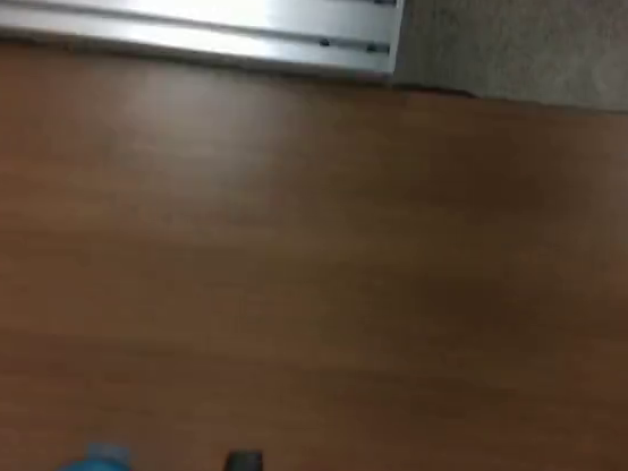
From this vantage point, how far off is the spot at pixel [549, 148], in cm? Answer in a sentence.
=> The estimated depth of the spot at pixel [549, 148] from the camera is 49.6 cm.
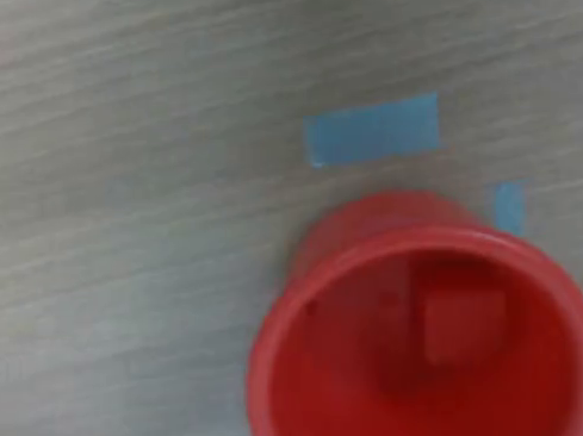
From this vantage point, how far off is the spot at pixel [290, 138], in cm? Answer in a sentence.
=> The estimated depth of the spot at pixel [290, 138] from the camera is 24.9 cm.
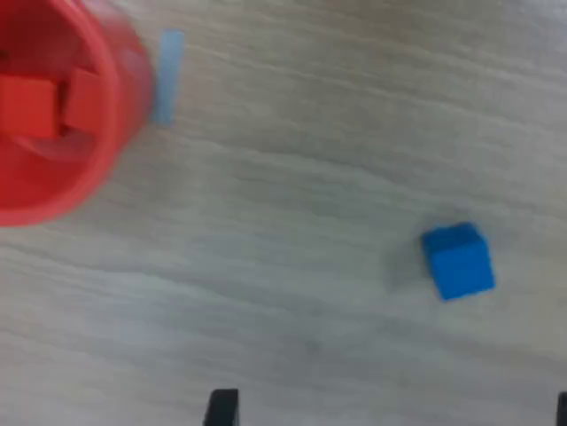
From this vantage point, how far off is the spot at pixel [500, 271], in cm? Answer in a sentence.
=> The estimated depth of the spot at pixel [500, 271] from the camera is 28.1 cm.
